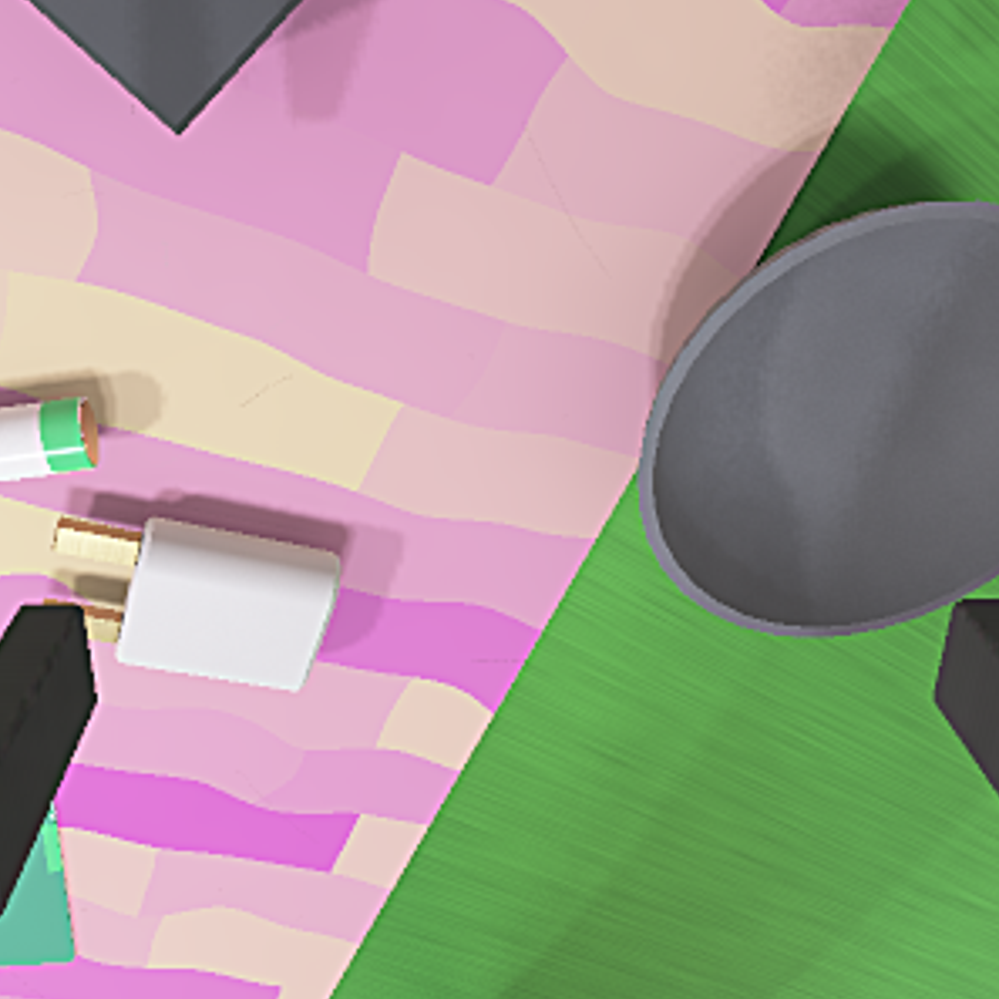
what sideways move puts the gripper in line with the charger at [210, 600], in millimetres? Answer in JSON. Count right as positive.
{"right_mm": -56}

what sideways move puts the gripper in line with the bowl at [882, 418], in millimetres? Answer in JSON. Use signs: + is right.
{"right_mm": 90}

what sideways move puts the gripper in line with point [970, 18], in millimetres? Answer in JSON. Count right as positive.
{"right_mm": 89}

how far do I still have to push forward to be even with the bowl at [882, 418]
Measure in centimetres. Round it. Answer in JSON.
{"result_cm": 12}

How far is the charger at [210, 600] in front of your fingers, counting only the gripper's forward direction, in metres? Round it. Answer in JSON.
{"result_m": 0.09}

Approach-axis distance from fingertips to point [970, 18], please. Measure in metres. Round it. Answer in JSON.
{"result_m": 0.11}

